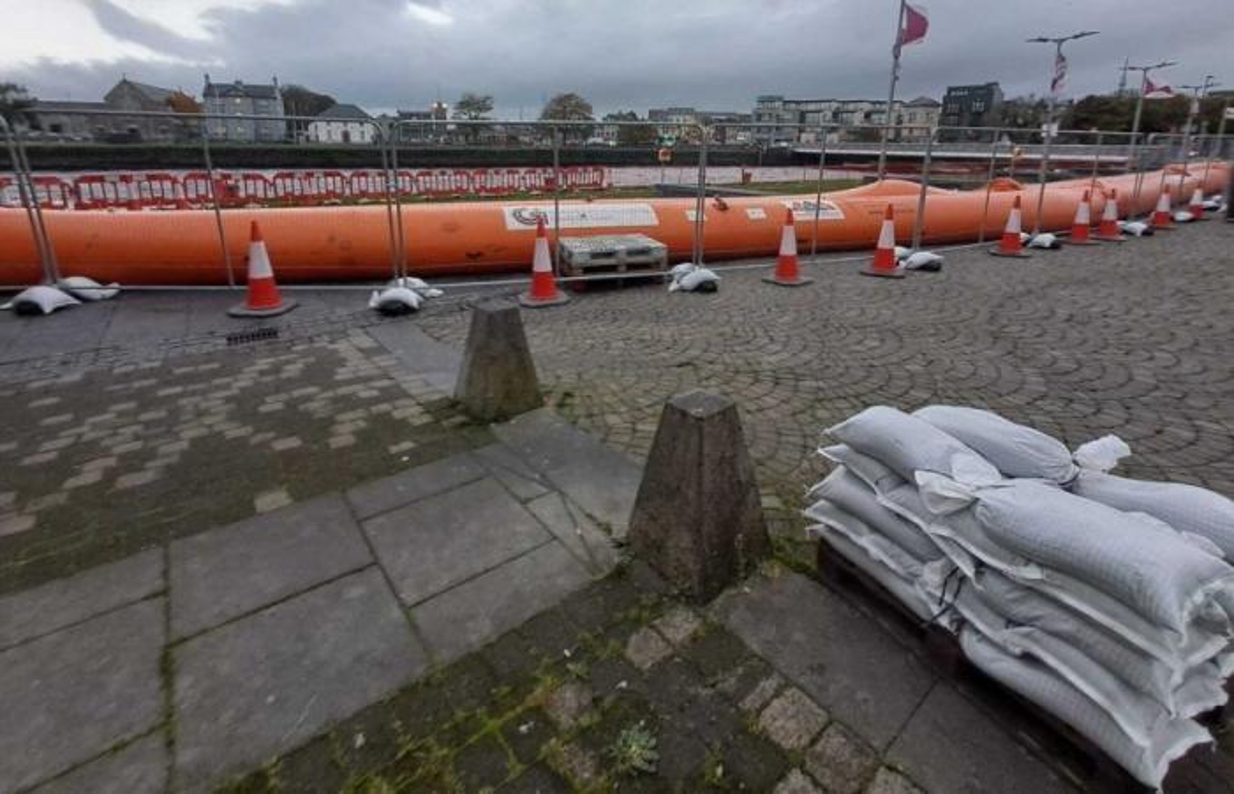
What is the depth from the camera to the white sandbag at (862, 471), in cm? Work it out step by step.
Opposite edges: (817, 449), (907, 482)
Physical size across the line of sight ≈ 35.6 cm
Size in the image = √((907 − 817)² + (482 − 449)²) = 96 px
Focal length ≈ 600 px
Depth = focal length × physical size ÷ size in the image = 600 × 35.6 ÷ 96 = 222.5 cm
